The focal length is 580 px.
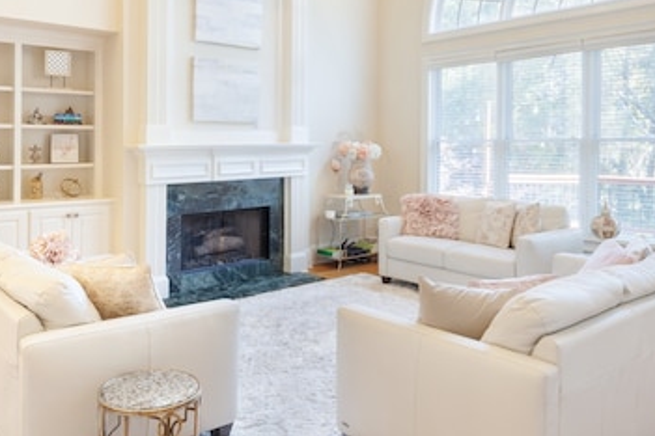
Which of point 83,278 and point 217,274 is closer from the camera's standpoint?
point 83,278

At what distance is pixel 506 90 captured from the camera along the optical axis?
614cm

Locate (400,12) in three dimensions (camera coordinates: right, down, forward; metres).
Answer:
(0.87, -2.50, 6.84)

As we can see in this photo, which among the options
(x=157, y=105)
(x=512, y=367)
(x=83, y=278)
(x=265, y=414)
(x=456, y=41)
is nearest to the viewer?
(x=512, y=367)

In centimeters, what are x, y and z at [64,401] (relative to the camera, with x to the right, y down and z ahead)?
(-97, 66, 215)

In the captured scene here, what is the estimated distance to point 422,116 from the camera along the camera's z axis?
6741 millimetres

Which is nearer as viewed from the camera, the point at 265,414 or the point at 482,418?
the point at 482,418

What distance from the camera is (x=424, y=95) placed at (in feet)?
22.0

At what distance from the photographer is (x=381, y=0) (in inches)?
276

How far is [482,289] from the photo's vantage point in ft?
7.83

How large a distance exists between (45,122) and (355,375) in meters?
3.82

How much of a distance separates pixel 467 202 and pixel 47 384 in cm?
421

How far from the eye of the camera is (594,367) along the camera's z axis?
6.93 feet

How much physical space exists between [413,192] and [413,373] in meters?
4.82

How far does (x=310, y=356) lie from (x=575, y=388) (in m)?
1.97

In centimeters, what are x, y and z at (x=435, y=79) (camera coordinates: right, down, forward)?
(125, -163, 669)

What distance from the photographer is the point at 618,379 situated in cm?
228

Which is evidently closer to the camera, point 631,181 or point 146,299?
point 146,299

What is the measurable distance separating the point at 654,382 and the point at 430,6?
5042 millimetres

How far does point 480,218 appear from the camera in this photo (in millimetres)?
5377

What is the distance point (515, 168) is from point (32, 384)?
5240 mm

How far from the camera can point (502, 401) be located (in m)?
2.00

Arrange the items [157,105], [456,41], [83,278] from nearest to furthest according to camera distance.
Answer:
[83,278] → [157,105] → [456,41]
